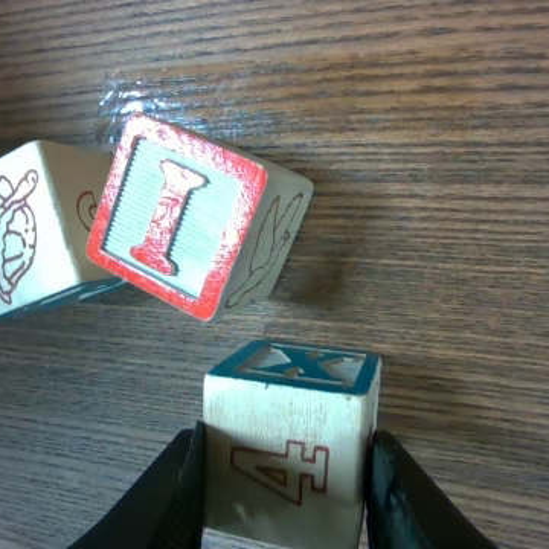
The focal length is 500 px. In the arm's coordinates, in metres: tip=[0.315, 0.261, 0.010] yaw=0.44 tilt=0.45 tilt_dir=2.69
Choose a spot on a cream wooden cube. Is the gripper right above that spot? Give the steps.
Cream wooden cube: pixel (23, 203)
Going straight down, the gripper lands at: (287, 454)
Error right in the picture ≈ -0.054 m
Error up in the picture ≈ 0.047 m
Picture right, in the arm's axes = (cos(yaw), sin(yaw)) = (cos(0.44), sin(0.44)) = (0.905, 0.426)
Picture up, in the arm's axes = (-sin(yaw), cos(yaw)) = (-0.426, 0.905)
Move = error right · picture right + error up · picture up = -0.054 · (0.905, 0.426) + 0.047 · (-0.426, 0.905) = (-0.069, 0.020) m
New position = tip + move = (0.315, 0.261) + (-0.069, 0.020) = (0.246, 0.281) m
Length of the move = √((-0.069)² + 0.020²) = 0.072 m
Lined up (within 0.02 m)? 0.072 ≥ 0.02, so no
